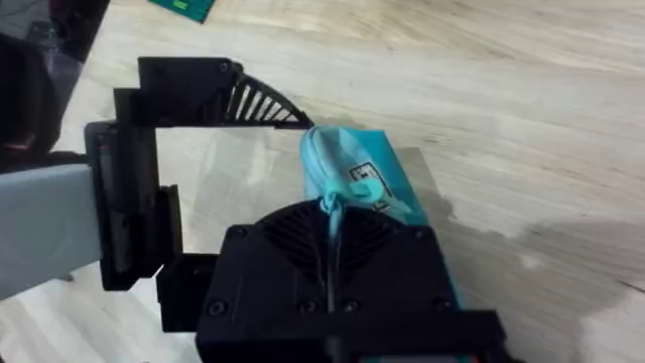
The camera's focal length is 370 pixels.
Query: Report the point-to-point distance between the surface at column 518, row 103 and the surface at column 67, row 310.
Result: 24.1 inches.
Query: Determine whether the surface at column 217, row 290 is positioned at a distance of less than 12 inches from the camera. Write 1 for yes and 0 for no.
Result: 1
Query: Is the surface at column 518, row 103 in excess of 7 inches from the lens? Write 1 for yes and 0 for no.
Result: 1
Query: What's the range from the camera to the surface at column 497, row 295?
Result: 10.5 inches.
